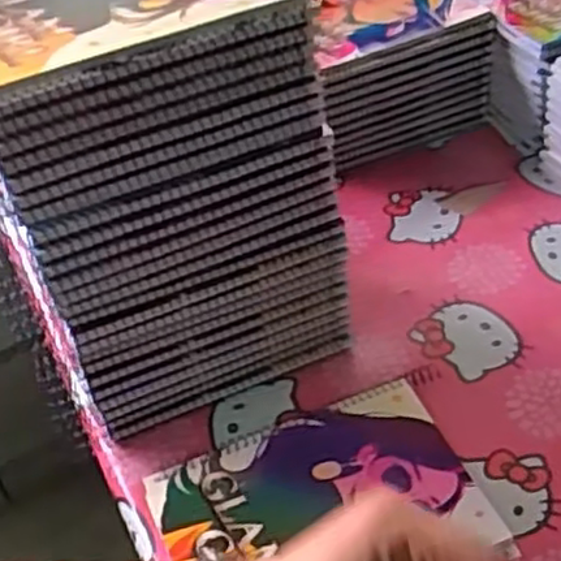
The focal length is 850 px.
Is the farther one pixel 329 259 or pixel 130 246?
pixel 329 259

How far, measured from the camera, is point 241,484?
0.561 metres

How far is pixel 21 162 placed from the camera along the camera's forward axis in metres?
0.479

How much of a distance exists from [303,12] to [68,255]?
20.0 cm

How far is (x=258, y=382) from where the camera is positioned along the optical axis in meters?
0.647

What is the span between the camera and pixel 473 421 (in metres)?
0.600

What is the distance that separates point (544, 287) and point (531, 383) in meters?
0.107

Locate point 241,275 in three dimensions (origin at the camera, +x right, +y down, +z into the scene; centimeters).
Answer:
(-2.6, -0.3, 58.1)

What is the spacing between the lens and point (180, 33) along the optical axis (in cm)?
48.2

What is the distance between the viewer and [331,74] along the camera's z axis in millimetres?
782

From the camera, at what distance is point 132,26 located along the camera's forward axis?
0.494 meters

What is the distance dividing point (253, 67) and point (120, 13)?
0.082m

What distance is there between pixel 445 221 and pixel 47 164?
395 millimetres

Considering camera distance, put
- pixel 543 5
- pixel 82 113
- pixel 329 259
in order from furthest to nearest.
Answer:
pixel 543 5, pixel 329 259, pixel 82 113

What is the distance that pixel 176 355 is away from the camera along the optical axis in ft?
1.978

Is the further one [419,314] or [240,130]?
[419,314]

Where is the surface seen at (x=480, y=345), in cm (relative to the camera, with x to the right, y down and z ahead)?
(15.8, 5.1, 65.4)

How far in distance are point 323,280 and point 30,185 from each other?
0.712 feet

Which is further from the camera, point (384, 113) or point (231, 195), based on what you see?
point (384, 113)

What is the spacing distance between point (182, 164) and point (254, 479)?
0.211m

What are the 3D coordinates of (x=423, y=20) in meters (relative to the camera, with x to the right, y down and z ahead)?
(0.142, -0.258, 0.840)

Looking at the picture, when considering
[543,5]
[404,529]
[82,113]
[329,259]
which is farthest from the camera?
[543,5]

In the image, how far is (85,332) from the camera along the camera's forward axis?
55.5 centimetres
